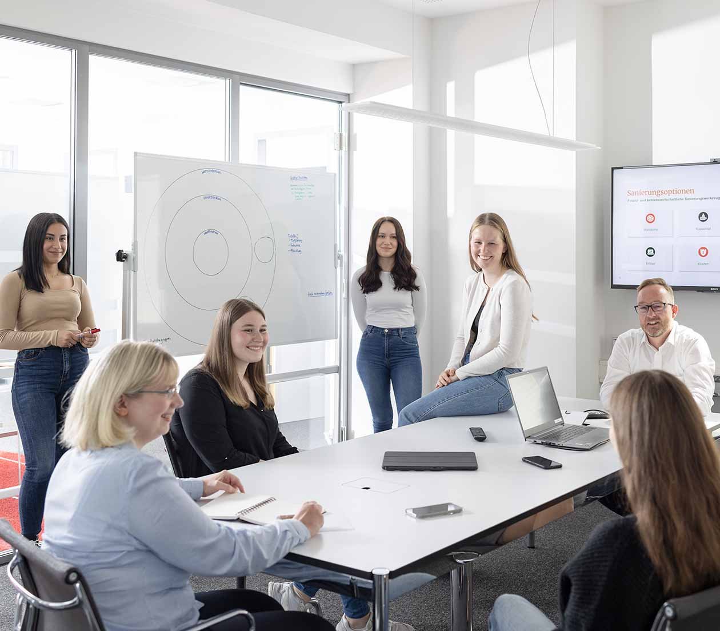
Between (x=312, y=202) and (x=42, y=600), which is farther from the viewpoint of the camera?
(x=312, y=202)

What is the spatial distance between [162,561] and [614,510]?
6.90 feet

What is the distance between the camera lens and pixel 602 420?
11.0 ft

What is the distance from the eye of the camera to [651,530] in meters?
1.47

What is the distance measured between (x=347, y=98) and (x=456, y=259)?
55.2 inches

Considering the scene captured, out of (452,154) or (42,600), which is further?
(452,154)

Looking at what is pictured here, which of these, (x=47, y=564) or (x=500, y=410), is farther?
(x=500, y=410)

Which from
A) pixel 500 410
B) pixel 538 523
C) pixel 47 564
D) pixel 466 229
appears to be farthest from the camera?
pixel 466 229

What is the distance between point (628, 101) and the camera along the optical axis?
5.33m

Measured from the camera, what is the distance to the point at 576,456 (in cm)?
278

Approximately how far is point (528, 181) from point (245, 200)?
1.89 m

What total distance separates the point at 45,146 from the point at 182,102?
3.24 ft

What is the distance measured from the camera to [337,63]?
5.69 meters

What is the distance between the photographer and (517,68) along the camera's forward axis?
5.34m

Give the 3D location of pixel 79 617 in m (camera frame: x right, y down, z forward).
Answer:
(-0.53, 0.57, 1.55)

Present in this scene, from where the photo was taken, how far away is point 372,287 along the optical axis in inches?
189

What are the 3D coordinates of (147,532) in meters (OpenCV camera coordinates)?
(-0.42, 0.43, 1.61)

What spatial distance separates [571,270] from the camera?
520cm

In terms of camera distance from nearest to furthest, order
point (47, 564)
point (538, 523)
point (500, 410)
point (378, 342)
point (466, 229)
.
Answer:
point (47, 564) → point (538, 523) → point (500, 410) → point (378, 342) → point (466, 229)

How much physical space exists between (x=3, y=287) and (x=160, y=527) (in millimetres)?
2350

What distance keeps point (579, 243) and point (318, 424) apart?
220 centimetres

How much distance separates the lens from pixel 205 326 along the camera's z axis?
4.50m

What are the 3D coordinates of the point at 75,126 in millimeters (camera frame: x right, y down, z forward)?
(-1460, -968, 4188)
